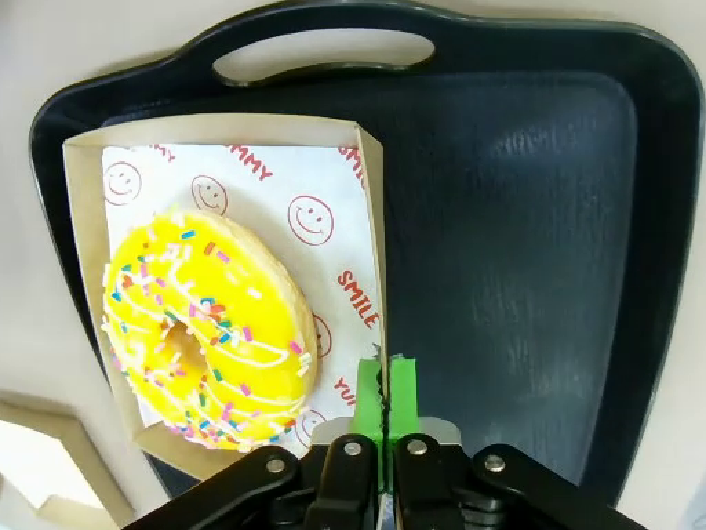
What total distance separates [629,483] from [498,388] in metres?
0.140

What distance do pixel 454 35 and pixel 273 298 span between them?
10.6 centimetres

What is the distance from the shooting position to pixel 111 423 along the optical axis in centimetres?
31.6

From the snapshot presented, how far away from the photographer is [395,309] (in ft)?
0.754

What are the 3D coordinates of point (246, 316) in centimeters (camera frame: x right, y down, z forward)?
(-3.4, 1.6, 15.5)

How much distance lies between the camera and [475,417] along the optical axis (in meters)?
0.254

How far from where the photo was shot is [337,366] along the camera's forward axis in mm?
169

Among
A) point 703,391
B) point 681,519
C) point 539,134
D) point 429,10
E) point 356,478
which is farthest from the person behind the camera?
point 681,519

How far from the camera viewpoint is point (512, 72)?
0.174 meters

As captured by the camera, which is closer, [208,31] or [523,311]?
[208,31]

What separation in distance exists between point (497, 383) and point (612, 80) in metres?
0.153

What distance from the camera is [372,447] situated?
0.335 feet

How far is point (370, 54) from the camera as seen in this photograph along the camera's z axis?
17.8 centimetres

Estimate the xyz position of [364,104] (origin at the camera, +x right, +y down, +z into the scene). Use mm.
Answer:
(4, -63, 190)

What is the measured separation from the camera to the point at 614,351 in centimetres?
22.2

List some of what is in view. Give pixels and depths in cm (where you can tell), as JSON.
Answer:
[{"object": "donut box", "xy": [210, 129]}, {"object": "yellow donut", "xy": [210, 326], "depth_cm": 16.0}, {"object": "black tray", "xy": [528, 243], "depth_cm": 20.5}]

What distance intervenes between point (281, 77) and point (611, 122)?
133 millimetres

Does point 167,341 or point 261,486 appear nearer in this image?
point 261,486
